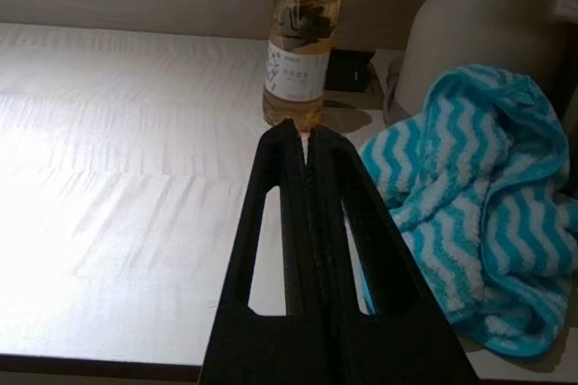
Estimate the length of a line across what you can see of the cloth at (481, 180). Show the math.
Actual size ≈ 19.9 cm
Opposite edges: (432, 86), (560, 329)
Size in the image = √((560 - 432)² + (329 - 86)²) = 275 px
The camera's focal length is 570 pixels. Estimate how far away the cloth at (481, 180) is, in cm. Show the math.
Depth = focal length · actual size / size in the image = 570 · 19.9 / 275 = 41.2 cm
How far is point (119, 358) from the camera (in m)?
0.370
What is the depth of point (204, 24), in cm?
78.7
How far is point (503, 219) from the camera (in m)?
0.412
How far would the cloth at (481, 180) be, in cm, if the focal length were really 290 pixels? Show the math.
Depth = focal length · actual size / size in the image = 290 · 19.9 / 275 = 21.0 cm
